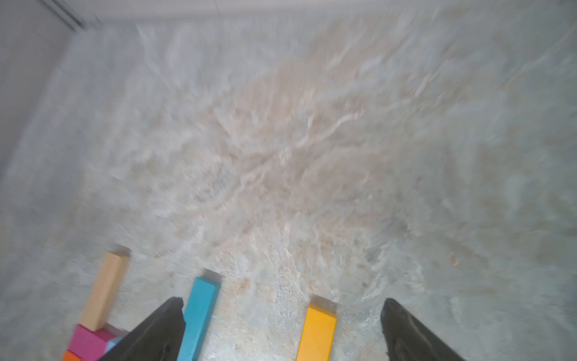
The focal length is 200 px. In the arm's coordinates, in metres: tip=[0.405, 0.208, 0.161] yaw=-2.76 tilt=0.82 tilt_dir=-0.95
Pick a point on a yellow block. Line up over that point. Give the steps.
Yellow block: at (315, 345)
Spot straight below the gripper: (311, 283)
Offset right in the image ≈ 0.003 m
Offset up in the image ≈ -0.051 m
Image right, in the arm's axes = (cos(yaw), sin(yaw)) = (cos(-2.76), sin(-2.76)) = (-0.928, -0.372)
Image up, in the arm's axes = (-sin(yaw), cos(yaw)) = (0.372, -0.928)
Move = offset right · image right + offset up · image up = 0.003 · (-0.928, -0.372) + (-0.051) · (0.372, -0.928) = (-0.022, 0.046) m
New position = tip + move = (0.405, 0.208) + (-0.022, 0.046) = (0.383, 0.254) m
Length of the move = √((-0.022)² + 0.046²) = 0.051 m
Lined up before the move (within 0.02 m)? 0.051 ≥ 0.02, so no
